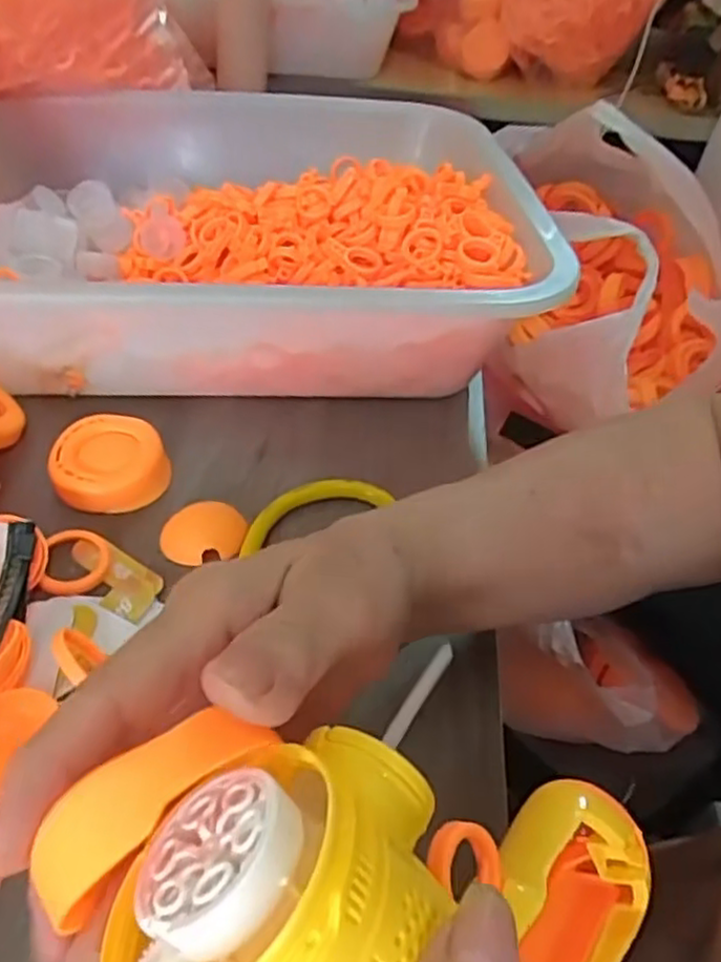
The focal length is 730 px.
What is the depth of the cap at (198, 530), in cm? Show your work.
Edge pixels: (160, 534), (245, 534)
Actual span ≈ 4.1 cm
Span in pixels = 245 - 160 = 85 px
Distance = focal length · actual span / span in pixels = 730 · 4.1 / 85 = 35.2 cm
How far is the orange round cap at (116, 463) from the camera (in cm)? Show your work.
Edge pixels: (47, 463), (171, 463)
Actual span ≈ 6.4 cm
Span in pixels = 171 - 47 = 124 px
Distance = focal length · actual span / span in pixels = 730 · 6.4 / 124 = 37.7 cm
